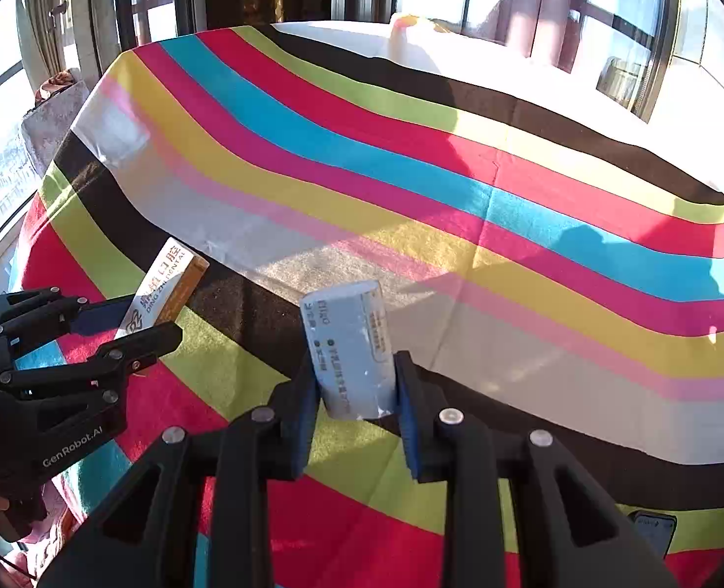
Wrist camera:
Can you tell if the spot at pixel (209, 466) is more than 6 inches away from the camera? no
Find a pale blue packet and give the pixel. It may not be in the frame, in which case answer "N/A". (349, 348)
Q: distance between the spot at pixel (585, 314) and the white box at pixel (165, 284)? Report lengths in inches. No need to be exact. It may not be in the frame, in which case answer "N/A". ~12 inches
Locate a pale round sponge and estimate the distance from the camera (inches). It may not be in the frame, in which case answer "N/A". N/A
How far does the camera sit from the spot at pixel (192, 194)? Report lengths in inches. No need to be exact. ~11 inches
